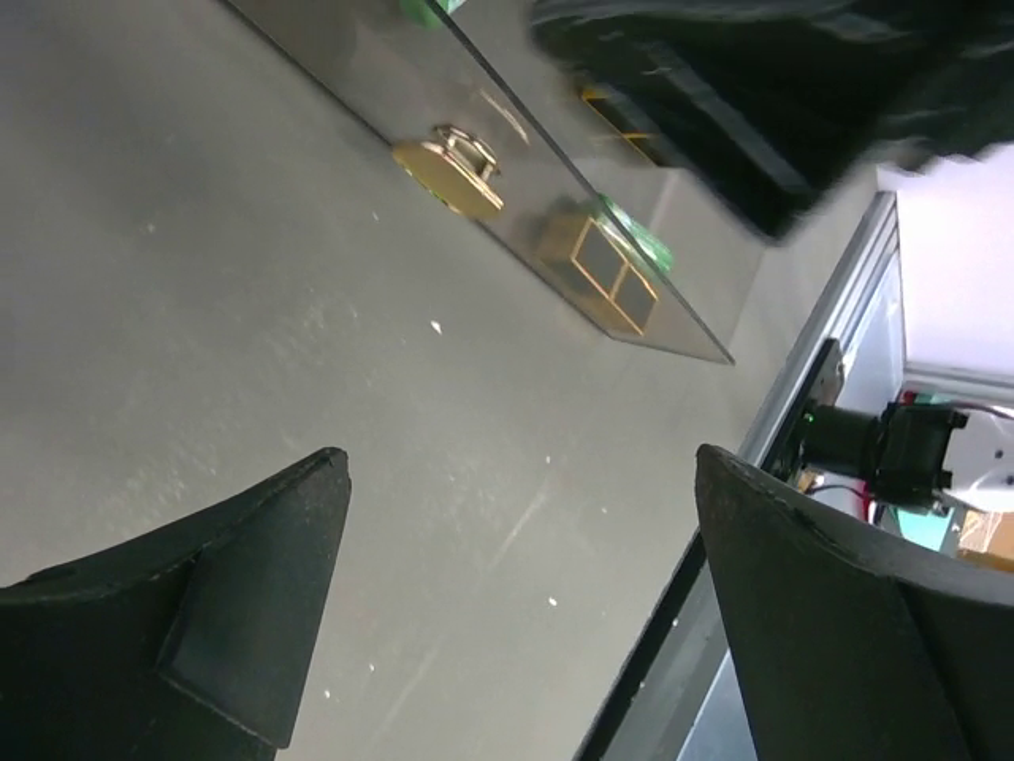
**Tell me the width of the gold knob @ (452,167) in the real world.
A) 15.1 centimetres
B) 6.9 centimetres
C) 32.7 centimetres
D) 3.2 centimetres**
D

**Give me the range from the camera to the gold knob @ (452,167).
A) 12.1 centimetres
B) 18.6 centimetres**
B

